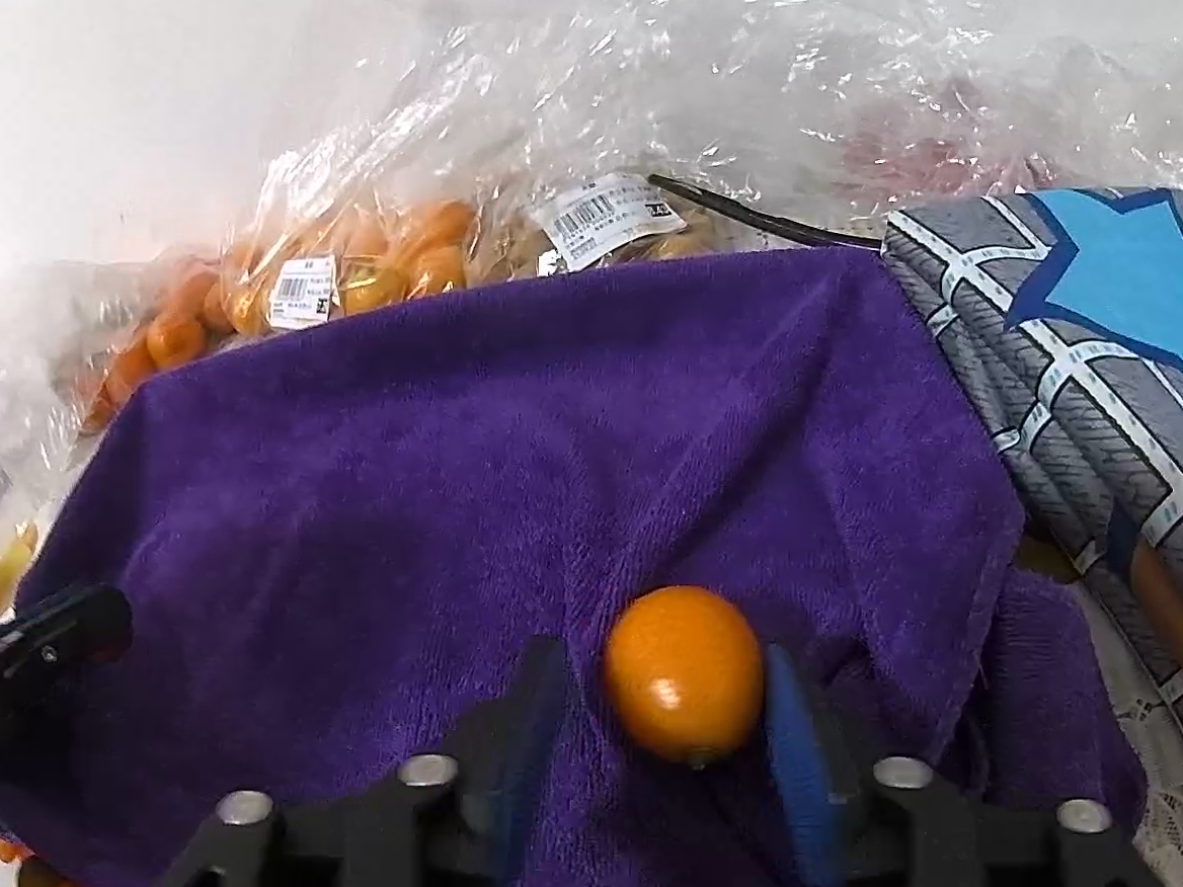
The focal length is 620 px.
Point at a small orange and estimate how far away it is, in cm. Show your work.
Location: (683, 667)
Edges: (616, 711), (756, 638)
Apparent size = √((756 - 616)² + (711 - 638)²) = 158 px
Actual size ≈ 2.9 cm
Depth = focal length × actual size / apparent size = 620 × 2.9 / 158 = 11.4 cm
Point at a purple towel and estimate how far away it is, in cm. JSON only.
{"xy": [339, 521], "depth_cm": 18.5}
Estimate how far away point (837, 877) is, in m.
0.062
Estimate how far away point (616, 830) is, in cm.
11.5
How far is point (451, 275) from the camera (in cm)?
25.4
